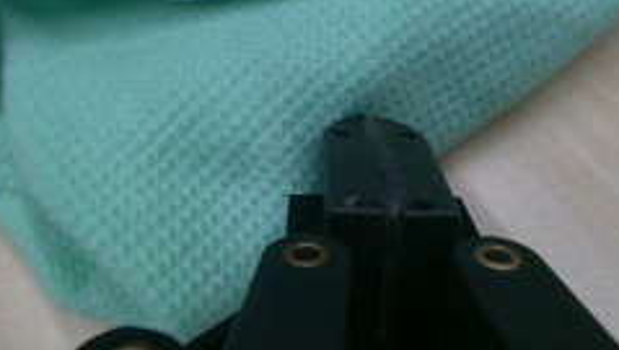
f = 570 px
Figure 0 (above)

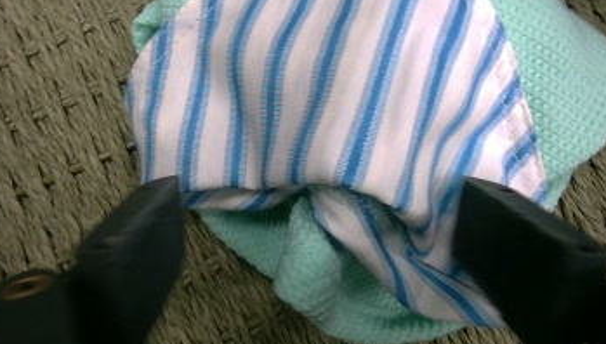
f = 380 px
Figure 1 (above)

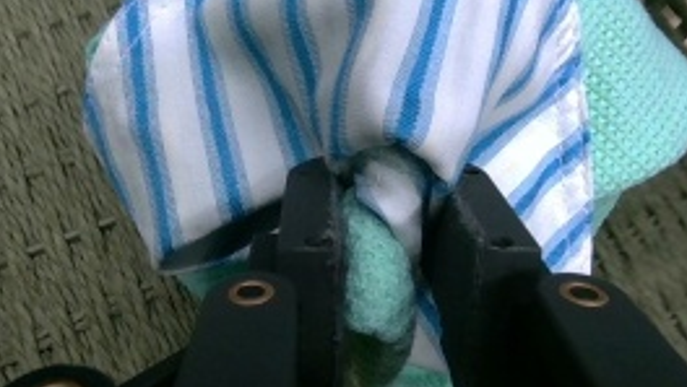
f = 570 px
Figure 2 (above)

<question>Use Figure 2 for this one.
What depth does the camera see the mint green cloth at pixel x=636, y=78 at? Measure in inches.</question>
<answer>4.7</answer>
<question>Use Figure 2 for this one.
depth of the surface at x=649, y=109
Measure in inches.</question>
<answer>4.7</answer>
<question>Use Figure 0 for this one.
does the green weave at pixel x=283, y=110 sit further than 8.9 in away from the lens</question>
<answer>no</answer>
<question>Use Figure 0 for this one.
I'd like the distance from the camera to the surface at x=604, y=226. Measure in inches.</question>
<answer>4.5</answer>
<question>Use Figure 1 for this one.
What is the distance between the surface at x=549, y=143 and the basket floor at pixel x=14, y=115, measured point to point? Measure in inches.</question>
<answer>6.8</answer>
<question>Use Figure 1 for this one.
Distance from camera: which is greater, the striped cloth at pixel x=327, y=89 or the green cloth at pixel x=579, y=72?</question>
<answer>green cloth</answer>
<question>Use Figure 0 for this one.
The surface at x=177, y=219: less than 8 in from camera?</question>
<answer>yes</answer>
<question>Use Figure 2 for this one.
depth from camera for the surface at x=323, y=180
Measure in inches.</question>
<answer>3.7</answer>
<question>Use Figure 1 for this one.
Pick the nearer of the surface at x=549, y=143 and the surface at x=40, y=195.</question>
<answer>surface at x=549, y=143</answer>
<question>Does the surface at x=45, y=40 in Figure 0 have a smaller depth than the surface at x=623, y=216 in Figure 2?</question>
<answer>yes</answer>
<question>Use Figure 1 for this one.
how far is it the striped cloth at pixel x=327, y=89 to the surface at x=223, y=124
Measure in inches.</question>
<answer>1.1</answer>
